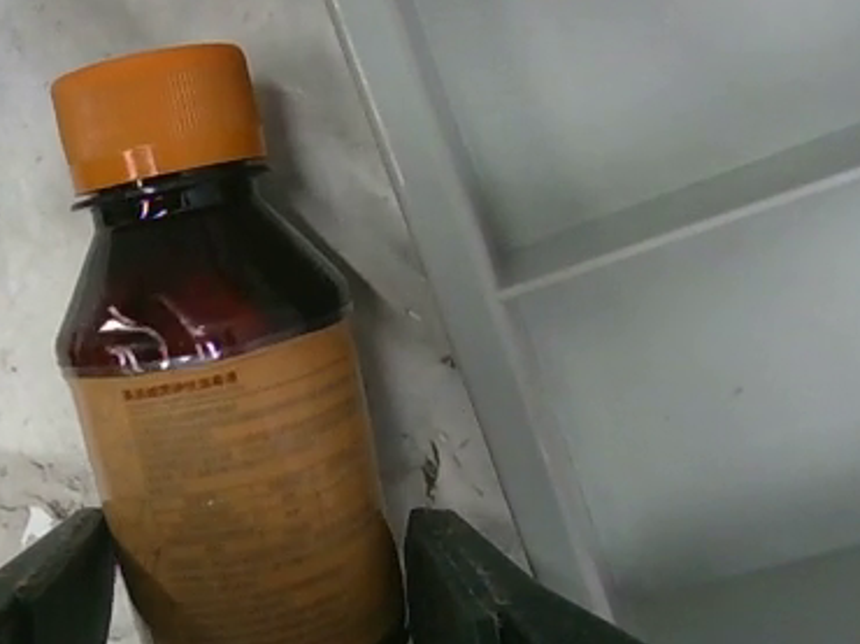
The distance separating the amber bottle from the fingertips is 0.04m.
